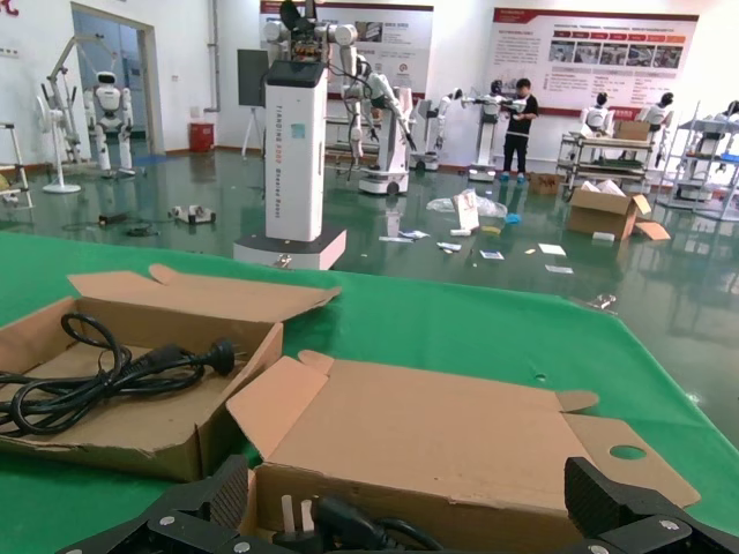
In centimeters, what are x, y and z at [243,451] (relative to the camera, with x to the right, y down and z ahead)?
(-10.5, 14.1, 36.8)

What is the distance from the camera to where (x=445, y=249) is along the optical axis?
11.972ft

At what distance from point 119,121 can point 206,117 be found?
4.702 ft

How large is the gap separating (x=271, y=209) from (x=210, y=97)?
5.049 meters

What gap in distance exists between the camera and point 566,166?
6.023 metres

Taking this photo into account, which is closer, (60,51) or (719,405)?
(719,405)

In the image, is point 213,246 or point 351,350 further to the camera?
point 213,246

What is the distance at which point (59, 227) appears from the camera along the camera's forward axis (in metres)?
3.533

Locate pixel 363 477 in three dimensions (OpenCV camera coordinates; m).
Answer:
(-0.006, 0.127, 0.289)

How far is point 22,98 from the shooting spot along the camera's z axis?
15.385 feet

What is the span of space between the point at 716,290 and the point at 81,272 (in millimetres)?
3793

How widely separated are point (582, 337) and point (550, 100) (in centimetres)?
658.3

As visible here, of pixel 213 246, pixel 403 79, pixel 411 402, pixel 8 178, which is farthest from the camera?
pixel 403 79

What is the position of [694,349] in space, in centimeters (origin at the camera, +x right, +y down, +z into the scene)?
(165.0, 35.6, 228.9)

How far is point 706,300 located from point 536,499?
340.0 cm

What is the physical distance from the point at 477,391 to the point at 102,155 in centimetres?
633.8

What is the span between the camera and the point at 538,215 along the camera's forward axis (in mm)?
5093

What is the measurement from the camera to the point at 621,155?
5.723 m

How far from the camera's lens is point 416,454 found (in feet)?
1.070

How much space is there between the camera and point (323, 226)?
304.3 centimetres

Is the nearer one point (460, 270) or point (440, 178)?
point (460, 270)

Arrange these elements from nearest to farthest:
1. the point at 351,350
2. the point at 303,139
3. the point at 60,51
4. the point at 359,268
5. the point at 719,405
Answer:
the point at 351,350
the point at 719,405
the point at 303,139
the point at 359,268
the point at 60,51

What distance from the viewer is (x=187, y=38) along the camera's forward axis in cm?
621.7
